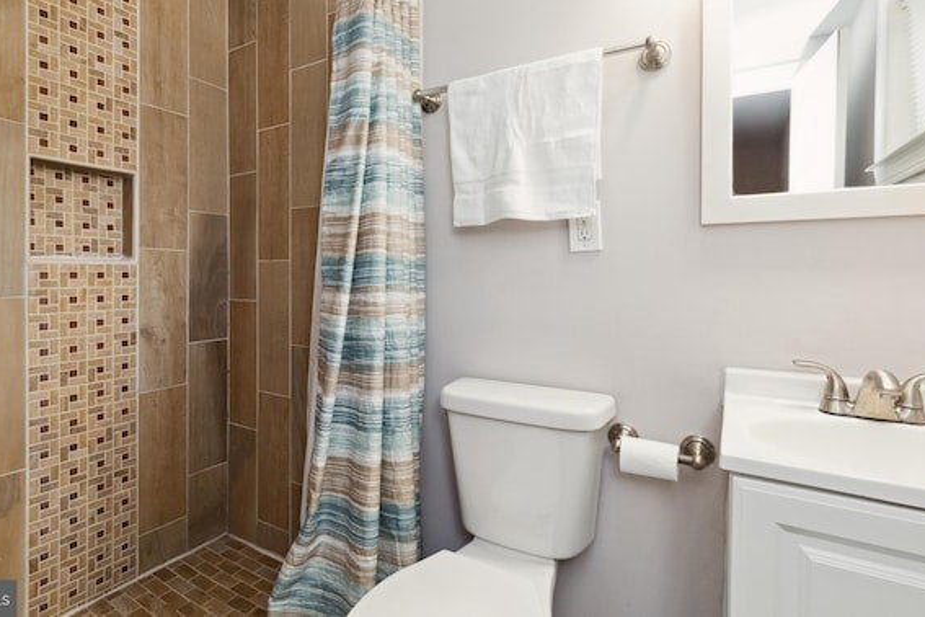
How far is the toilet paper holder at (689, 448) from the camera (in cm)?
108.0
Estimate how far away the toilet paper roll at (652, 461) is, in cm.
106.9
